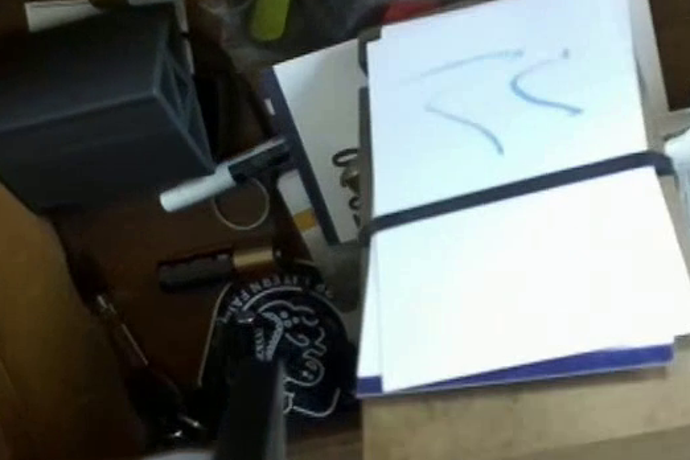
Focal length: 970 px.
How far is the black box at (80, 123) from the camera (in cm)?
34.0
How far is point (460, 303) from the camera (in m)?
0.23
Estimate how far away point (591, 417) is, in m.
0.20
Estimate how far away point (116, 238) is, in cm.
38.2
